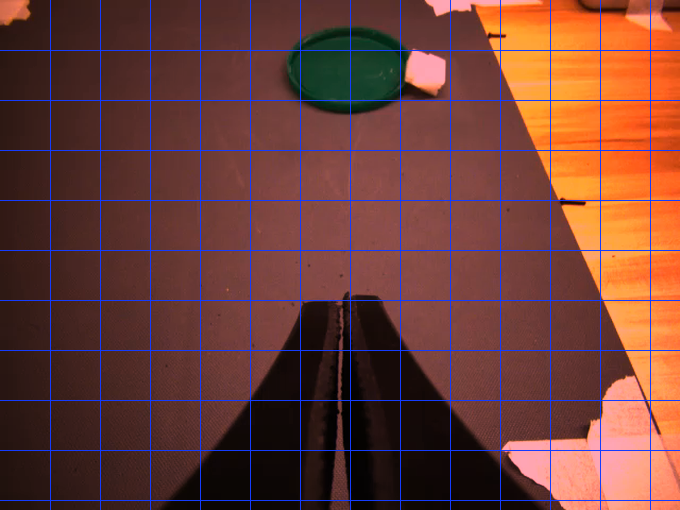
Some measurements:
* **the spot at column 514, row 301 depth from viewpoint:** 28.5cm.
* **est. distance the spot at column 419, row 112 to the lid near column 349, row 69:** 5.4cm.
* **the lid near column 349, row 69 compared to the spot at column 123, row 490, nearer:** The spot at column 123, row 490.
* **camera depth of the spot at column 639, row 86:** 37.8cm.
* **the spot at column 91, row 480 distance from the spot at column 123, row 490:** 1.2cm.
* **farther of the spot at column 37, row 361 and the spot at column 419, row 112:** The spot at column 419, row 112.
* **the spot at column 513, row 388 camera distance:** 26.1cm.
